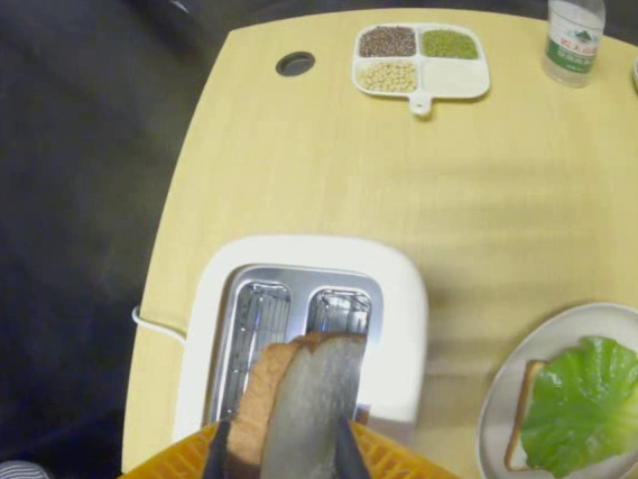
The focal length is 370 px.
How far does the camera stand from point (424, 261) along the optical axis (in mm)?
340

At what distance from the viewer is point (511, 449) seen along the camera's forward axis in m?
0.237

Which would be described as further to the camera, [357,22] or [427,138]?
[357,22]

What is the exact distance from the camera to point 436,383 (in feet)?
0.976

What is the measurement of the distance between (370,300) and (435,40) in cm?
43.4

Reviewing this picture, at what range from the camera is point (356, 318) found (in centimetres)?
17.8

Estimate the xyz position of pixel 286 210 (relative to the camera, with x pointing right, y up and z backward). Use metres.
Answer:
(-0.035, 0.038, -0.406)

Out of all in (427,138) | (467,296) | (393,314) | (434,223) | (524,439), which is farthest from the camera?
(427,138)

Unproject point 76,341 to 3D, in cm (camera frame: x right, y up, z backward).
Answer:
(-45.0, -20.4, -55.2)

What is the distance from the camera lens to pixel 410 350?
6.07 inches

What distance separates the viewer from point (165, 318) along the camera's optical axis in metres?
0.408

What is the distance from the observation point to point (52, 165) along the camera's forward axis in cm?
46.3

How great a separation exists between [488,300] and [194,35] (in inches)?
28.36

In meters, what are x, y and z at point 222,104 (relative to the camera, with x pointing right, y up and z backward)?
(-0.137, 0.235, -0.505)

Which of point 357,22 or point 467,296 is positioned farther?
point 357,22

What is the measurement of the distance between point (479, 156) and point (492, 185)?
4.0 cm

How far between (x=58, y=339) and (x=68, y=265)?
0.159m

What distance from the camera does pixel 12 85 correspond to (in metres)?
0.352

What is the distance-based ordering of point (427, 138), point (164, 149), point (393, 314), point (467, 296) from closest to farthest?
point (393, 314)
point (467, 296)
point (427, 138)
point (164, 149)

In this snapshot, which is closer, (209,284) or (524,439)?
(209,284)

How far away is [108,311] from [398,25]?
750 mm

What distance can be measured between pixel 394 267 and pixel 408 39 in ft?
1.377

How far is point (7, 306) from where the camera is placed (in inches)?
16.58
